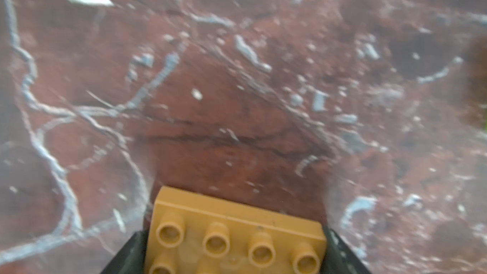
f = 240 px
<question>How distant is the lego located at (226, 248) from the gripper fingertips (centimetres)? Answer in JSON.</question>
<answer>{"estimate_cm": 1.5}</answer>
